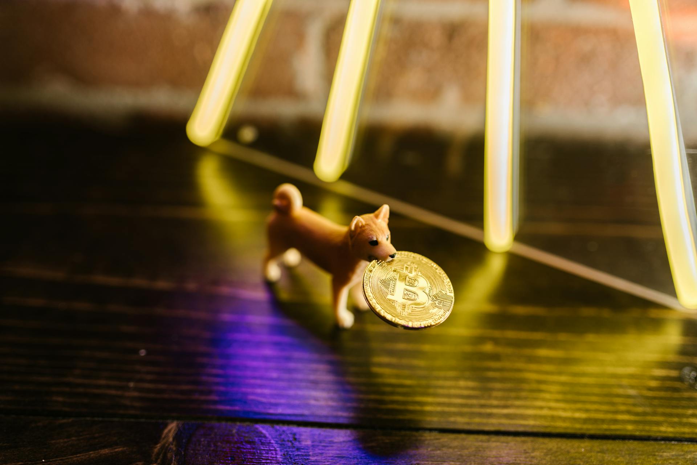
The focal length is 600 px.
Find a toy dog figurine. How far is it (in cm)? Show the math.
Pixel: (326, 245)
Edge pixels: (269, 217), (387, 261)
Span in pixels = sqrt((387 - 269)^2 + (261 - 217)^2) = 126 px
True span ≈ 5.6 cm
Depth = focal length * true span / span in pixels = 600 * 5.6 / 126 = 26.7 cm
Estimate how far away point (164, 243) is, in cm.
32.8
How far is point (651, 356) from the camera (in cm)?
28.2
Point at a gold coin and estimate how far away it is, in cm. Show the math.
Pixel: (408, 291)
Edge pixels: (363, 276), (452, 305)
Span in pixels = sqrt((452 - 363)^2 + (305 - 276)^2) = 94 px
True span ≈ 3.7 cm
Depth = focal length * true span / span in pixels = 600 * 3.7 / 94 = 23.6 cm
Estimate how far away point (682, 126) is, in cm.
25.2
